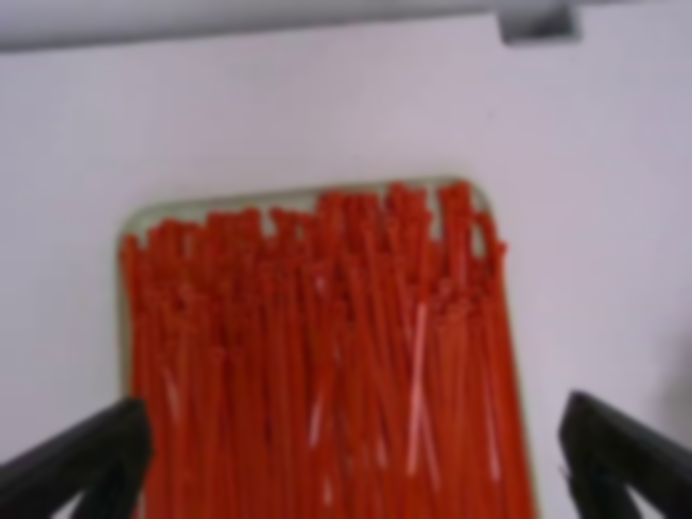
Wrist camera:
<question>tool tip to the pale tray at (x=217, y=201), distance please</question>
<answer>0.236 m</answer>
